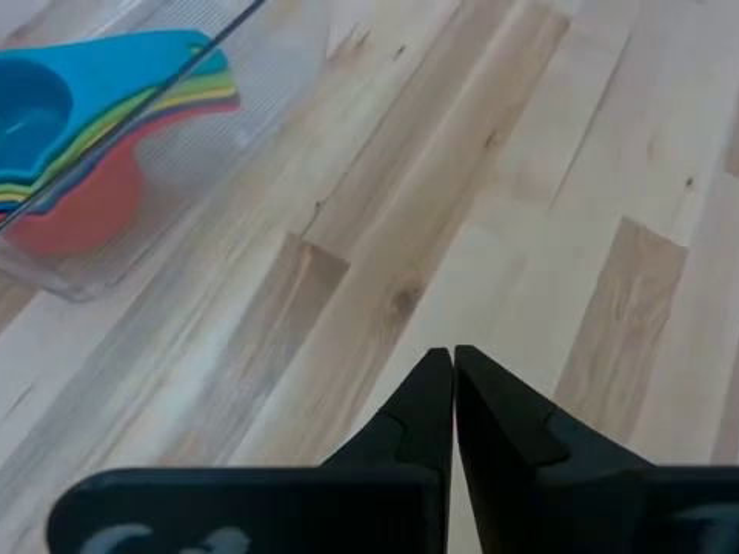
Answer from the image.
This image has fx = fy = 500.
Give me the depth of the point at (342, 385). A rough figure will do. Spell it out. twenty-six centimetres
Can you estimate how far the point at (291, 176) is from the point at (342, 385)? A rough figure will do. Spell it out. thirteen centimetres
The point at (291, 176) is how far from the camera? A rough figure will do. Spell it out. thirty centimetres
